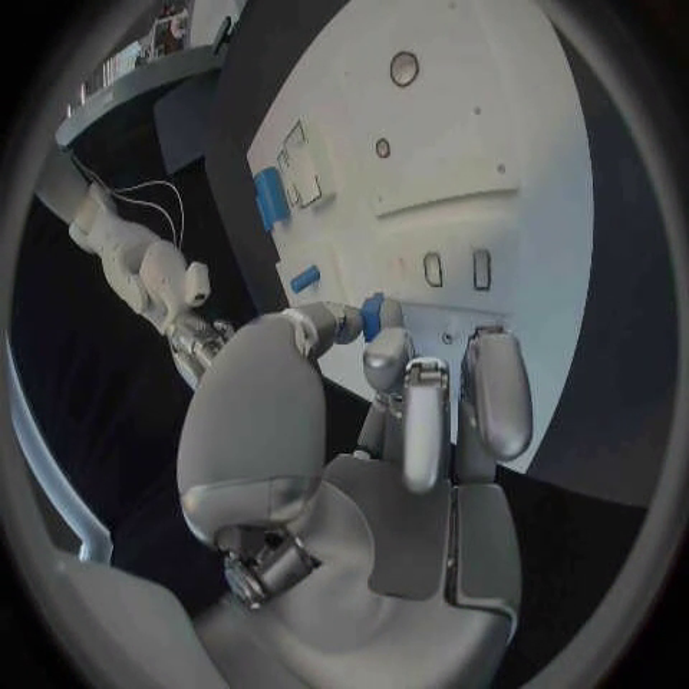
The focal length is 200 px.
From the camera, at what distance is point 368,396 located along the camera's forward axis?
0.302m

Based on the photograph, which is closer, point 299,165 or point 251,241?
point 299,165

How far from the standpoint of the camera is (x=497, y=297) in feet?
0.364

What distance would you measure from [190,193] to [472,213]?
0.713m

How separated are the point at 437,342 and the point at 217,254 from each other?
0.631 meters

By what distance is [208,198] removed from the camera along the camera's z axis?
1.463 feet

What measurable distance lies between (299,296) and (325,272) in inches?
2.99

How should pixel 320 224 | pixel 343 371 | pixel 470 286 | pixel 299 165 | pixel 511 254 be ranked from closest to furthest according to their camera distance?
1. pixel 511 254
2. pixel 470 286
3. pixel 299 165
4. pixel 320 224
5. pixel 343 371

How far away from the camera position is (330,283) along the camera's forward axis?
23.9cm

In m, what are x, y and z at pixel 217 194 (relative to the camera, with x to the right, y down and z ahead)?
(-0.376, -0.354, 0.427)

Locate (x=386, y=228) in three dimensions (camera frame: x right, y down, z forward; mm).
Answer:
(35, -82, 156)

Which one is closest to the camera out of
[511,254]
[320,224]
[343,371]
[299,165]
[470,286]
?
[511,254]

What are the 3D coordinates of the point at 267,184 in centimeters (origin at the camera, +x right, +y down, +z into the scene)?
(-10.2, -16.8, 20.8)

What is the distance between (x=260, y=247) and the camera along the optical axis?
1.195 feet

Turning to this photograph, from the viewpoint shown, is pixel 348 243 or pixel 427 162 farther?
pixel 348 243

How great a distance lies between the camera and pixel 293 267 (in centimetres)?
28.8

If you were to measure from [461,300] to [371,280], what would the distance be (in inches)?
3.63

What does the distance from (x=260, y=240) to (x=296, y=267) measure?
0.468 feet

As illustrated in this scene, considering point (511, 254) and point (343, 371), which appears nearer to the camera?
point (511, 254)

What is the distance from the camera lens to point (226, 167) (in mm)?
325

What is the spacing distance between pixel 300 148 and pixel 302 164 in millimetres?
14

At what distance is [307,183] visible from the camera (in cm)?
17.0

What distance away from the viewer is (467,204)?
0.336 feet
